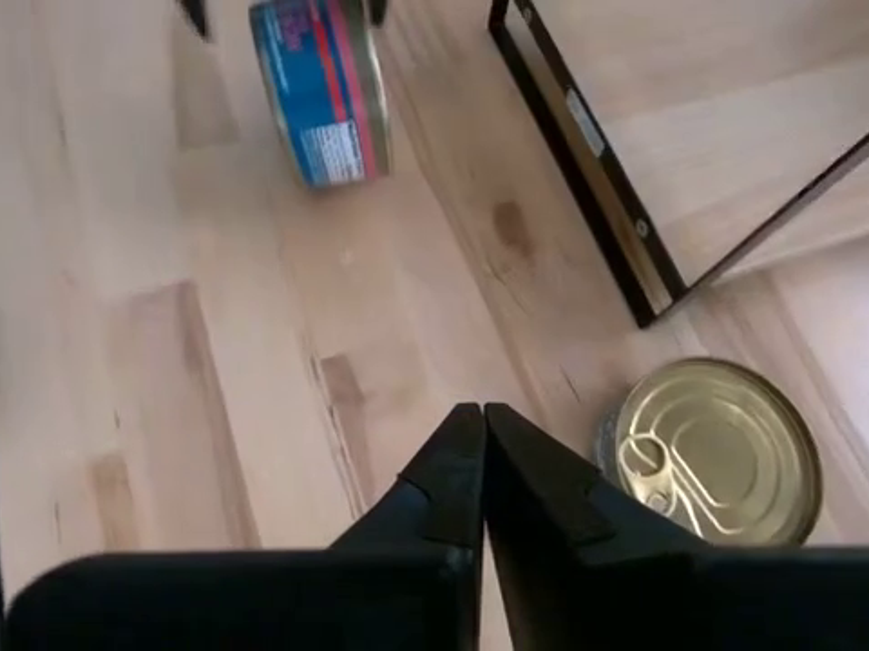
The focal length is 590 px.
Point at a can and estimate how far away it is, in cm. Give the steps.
Pixel: (310, 33)
Edge pixels: (270, 101), (379, 76)
Apparent span = √((379 - 270)² + (101 - 76)²) = 112 px
Actual span ≈ 4.5 cm
Depth = focal length · actual span / apparent span = 590 · 4.5 / 112 = 23.7 cm
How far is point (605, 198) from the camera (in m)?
0.308
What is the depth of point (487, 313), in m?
0.281
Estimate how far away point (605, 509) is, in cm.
6.7
